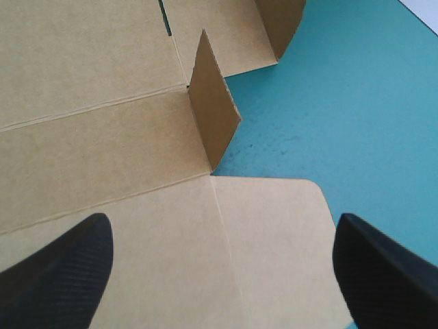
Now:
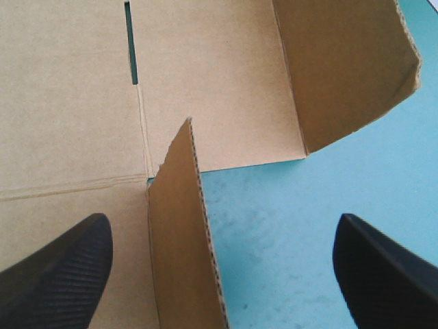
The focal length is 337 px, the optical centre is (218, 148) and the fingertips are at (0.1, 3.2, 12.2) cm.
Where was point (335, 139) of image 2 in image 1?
[288, 43]
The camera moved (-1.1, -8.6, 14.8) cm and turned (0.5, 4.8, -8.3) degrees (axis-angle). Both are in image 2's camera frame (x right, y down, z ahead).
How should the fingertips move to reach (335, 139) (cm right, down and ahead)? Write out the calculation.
Same point in image 1: (288, 43)
Lens distortion: small
Corrected for the turn = (288, 43) rotated by (-0.5, -4.8, 8.3) degrees = (273, 57)
Shift in y = 57 − 139 = -82 px
Pixels from centre = 57 − 148 = -91 px
Depth = (focal length × move down − pixels from centre × move ahead) ÷ shift = (337 × (-8.6) − (-91) × 14.8) ÷ (-82) = (-2898.2 − (-1346.8)) ÷ (-82) = -1551.4 ÷ (-82) = 18.9 cm
Right of the camera = (x − centre x) × depth ÷ focal length = (335 − 218) × 18.9 ÷ 337 = 6.6 cm
Down from the camera = (y − centre y) × depth ÷ focal length = (139 − 148) × 18.9 ÷ 337 = -0.5 cm
Offset = (right, down, depth) − fingertips = (6.6, -0.5, 18.9) − (0.1, 3.2, 12.2) = (6.5, -3.7, 6.7) cm
If I closed now, would that point be between the fingertips? no
